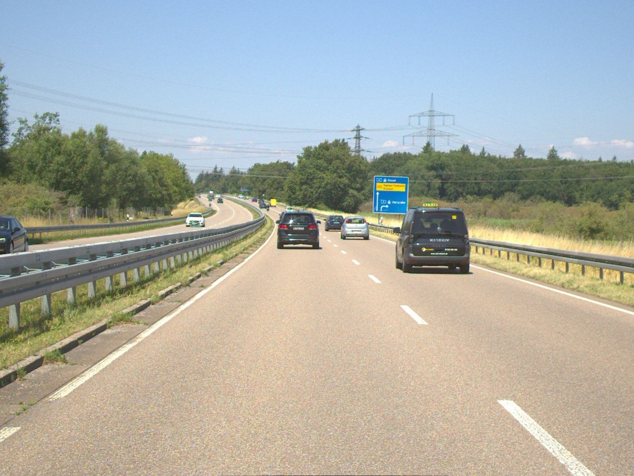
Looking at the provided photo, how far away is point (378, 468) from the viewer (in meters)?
8.16

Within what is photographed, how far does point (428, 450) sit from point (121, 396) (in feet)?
11.0

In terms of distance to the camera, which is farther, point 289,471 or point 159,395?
point 159,395

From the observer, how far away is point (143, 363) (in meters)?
13.8

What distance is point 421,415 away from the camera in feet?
34.2

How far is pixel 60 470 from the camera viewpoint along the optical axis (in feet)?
26.4

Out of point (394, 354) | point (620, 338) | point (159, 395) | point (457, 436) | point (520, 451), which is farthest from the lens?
point (620, 338)

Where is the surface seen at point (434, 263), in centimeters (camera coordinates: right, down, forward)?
(316, 69, 3648)

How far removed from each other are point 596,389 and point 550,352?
125 inches

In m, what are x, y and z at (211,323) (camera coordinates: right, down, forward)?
(-1.46, 1.17, 18.71)

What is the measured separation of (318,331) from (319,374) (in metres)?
4.53

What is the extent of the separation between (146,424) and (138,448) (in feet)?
3.30

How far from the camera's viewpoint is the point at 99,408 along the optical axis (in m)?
10.6

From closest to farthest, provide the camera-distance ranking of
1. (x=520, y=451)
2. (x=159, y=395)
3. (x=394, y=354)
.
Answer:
(x=520, y=451) → (x=159, y=395) → (x=394, y=354)

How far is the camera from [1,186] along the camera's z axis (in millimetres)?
67880

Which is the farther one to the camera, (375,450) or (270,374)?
(270,374)

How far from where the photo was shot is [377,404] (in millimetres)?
11016

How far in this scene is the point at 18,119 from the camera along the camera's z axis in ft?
208

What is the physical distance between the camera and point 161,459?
8.43 metres

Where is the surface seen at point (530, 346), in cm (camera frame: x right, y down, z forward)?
(253, 128, 1604)

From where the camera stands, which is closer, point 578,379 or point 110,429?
point 110,429

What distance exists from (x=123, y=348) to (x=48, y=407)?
4.77m

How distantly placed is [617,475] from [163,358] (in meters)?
7.00
